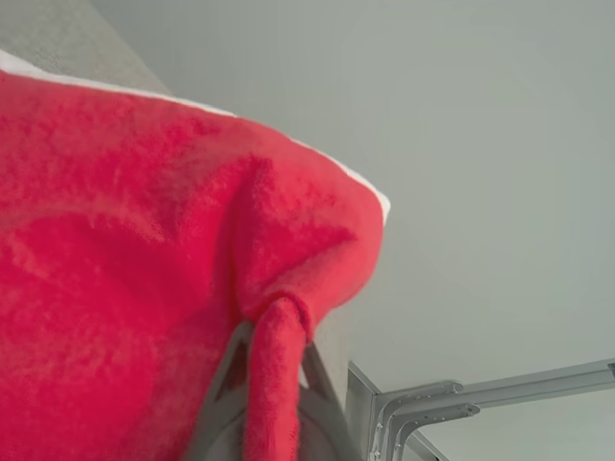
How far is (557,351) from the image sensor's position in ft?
2.371

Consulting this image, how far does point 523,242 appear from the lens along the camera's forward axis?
0.617 m

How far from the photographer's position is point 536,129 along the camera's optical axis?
20.80 inches

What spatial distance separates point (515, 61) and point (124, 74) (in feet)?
1.342

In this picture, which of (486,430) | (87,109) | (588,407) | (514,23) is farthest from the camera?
(486,430)

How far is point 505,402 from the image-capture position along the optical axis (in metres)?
0.761

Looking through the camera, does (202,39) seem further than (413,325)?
No

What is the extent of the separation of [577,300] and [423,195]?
0.278 m

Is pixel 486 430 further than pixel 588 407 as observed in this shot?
Yes

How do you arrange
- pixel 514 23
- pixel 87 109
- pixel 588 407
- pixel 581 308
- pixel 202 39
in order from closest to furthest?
pixel 87 109 < pixel 514 23 < pixel 202 39 < pixel 581 308 < pixel 588 407

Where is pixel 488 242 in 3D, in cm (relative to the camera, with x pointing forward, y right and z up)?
(62.7, 24.5, -1.9)

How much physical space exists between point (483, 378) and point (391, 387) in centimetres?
17.3

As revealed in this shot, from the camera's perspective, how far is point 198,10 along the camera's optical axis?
519 mm

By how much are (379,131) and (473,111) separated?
10.3 cm

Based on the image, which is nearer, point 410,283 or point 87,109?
point 87,109

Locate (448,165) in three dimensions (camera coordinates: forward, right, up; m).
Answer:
(0.573, 0.170, 0.077)

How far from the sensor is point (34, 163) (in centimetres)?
13.0

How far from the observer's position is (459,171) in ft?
1.889

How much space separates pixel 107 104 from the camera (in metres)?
0.145

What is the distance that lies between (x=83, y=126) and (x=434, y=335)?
2.349 feet

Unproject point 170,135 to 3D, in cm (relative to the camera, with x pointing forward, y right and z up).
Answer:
(14.2, -4.4, 3.0)

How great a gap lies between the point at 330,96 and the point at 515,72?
19.4 centimetres

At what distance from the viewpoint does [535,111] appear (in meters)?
0.517
